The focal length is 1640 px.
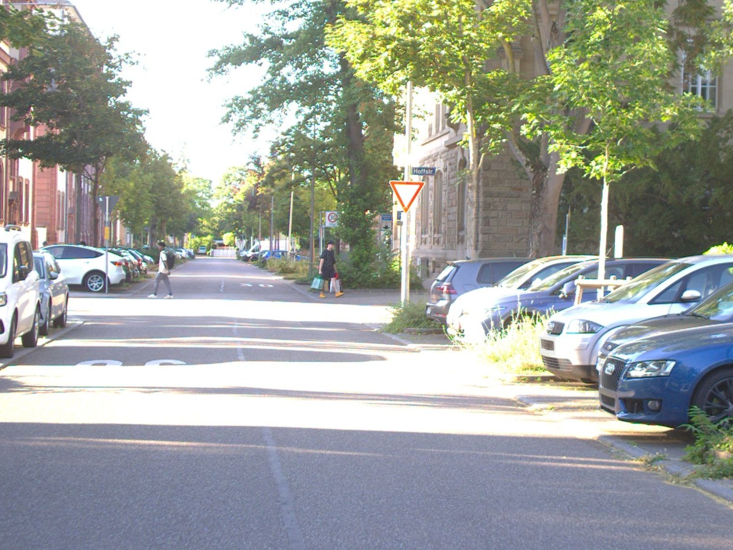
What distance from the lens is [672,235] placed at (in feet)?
178

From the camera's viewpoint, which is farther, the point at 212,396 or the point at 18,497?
the point at 212,396

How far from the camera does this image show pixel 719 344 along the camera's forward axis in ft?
44.3

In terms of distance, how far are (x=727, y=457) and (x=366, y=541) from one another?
404cm

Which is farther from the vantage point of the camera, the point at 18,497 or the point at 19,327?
the point at 19,327

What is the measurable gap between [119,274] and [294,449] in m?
42.6

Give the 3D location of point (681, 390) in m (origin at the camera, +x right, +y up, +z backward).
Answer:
(2.55, -0.93, -13.26)

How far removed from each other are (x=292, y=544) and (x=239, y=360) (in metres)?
14.1

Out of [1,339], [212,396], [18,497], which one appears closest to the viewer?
[18,497]

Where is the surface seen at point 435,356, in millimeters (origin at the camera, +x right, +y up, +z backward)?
(1060, -1242, -25221)

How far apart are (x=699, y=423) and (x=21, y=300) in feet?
38.8

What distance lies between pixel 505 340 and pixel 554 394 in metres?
3.08

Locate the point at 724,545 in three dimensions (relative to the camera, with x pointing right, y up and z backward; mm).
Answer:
(1986, -1490, -9093)

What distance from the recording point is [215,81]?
6238cm

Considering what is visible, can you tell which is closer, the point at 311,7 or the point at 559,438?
the point at 559,438

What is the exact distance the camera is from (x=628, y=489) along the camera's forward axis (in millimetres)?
11224

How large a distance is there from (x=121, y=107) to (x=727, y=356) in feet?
195

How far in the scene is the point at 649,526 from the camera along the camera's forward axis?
9708 millimetres

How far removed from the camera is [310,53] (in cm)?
5853

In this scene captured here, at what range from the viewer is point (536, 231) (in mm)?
62582

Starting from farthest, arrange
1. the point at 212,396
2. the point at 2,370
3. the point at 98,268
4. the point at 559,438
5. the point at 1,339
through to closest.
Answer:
1. the point at 98,268
2. the point at 1,339
3. the point at 2,370
4. the point at 212,396
5. the point at 559,438

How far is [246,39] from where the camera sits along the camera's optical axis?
63129 mm

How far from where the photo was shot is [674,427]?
1328 centimetres
